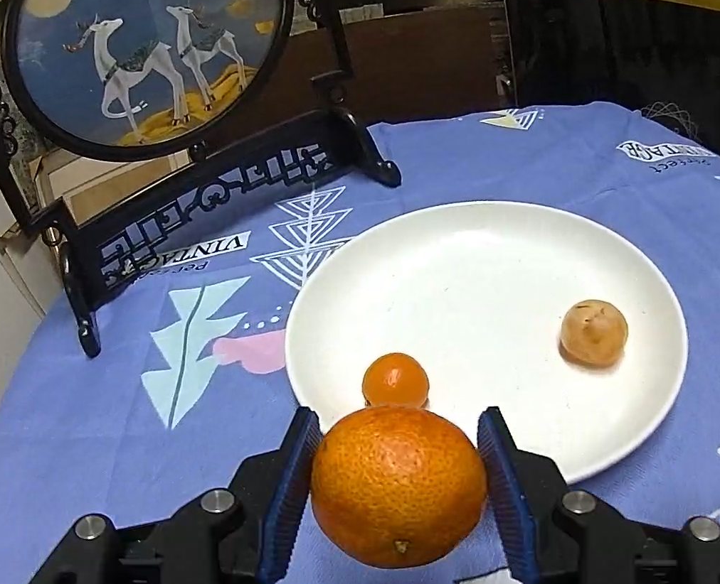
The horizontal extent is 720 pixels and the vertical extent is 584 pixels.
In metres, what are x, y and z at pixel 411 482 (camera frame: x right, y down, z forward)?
(0.011, 0.042, 0.089)

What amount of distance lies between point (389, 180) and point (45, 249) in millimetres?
1385

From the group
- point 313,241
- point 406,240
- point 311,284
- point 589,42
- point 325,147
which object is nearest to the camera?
point 311,284

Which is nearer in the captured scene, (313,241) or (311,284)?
(311,284)

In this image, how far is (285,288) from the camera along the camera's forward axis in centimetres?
37.6

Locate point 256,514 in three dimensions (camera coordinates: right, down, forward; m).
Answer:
(-0.021, 0.043, 0.075)

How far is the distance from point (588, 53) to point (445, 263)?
3.325 ft

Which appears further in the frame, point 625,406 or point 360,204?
point 360,204

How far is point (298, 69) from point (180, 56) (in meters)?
0.800

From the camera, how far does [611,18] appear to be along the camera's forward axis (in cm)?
86.0

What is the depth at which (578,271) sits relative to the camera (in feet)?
0.989

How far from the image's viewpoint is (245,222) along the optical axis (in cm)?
49.8

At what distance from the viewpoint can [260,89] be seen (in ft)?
1.401

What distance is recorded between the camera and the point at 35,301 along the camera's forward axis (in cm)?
117.8

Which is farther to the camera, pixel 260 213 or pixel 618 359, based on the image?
pixel 260 213

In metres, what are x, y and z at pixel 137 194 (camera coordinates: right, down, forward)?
(-0.235, -0.104, 0.411)

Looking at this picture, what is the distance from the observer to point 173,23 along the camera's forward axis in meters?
0.346

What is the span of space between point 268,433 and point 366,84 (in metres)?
1.065

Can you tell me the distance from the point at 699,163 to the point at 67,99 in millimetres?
701

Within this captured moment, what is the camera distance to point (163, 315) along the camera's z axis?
1.264 ft

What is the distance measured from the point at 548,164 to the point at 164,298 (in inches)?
17.39

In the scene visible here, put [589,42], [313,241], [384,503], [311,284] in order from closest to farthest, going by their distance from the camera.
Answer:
[384,503] < [311,284] < [313,241] < [589,42]

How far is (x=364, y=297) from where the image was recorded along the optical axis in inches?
12.77
